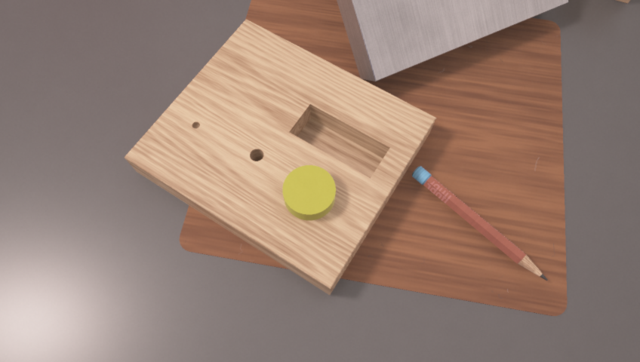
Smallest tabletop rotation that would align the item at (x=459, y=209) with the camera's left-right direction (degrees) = 45
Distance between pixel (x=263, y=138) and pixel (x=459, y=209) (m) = 0.14
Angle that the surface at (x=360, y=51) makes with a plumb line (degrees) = 0
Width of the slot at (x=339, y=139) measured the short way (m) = 0.03
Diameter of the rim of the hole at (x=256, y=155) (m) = 0.01
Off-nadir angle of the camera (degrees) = 23
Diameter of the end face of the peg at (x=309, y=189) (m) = 0.03
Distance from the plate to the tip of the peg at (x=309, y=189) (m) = 0.01
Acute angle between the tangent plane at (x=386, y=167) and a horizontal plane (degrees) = 0
